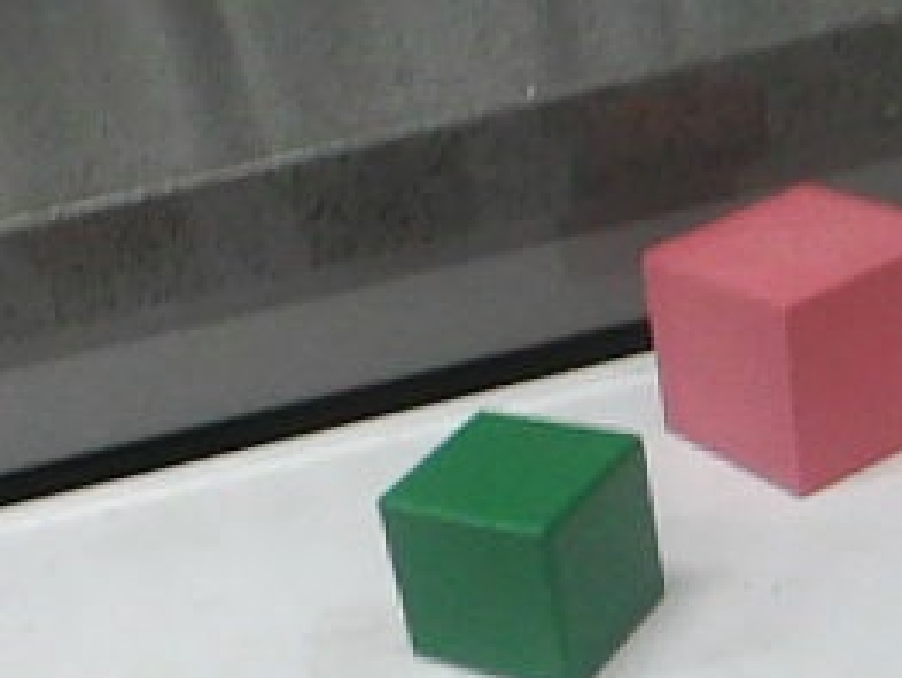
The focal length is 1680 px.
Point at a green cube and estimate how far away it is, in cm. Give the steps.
Pixel: (518, 531)
Opposite edges: (397, 573), (655, 532)
Apparent size = sqrt((655 - 397)^2 + (573 - 532)^2) = 261 px
Real size: about 6.4 cm
Distance = focal length * real size / apparent size = 1680 * 6.4 / 261 = 41.2 cm
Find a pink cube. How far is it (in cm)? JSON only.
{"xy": [807, 311], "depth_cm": 43.0}
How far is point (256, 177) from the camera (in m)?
0.50
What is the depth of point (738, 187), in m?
0.52
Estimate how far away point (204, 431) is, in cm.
55.2
